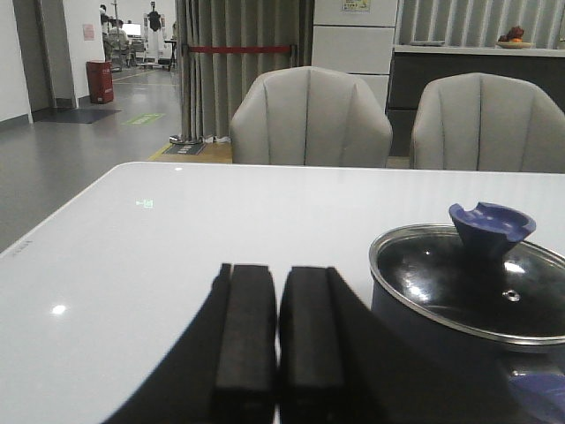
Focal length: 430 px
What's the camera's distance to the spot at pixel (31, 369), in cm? Roughly 35.8 cm.
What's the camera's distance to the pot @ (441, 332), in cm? Roughly 28.7 cm.
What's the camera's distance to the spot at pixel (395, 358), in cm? Roughly 8.3 cm.
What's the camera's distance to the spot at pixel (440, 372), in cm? Roughly 8.2 cm.
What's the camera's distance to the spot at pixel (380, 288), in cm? Roughly 33.0 cm.
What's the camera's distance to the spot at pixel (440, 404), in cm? Roughly 7.2 cm.
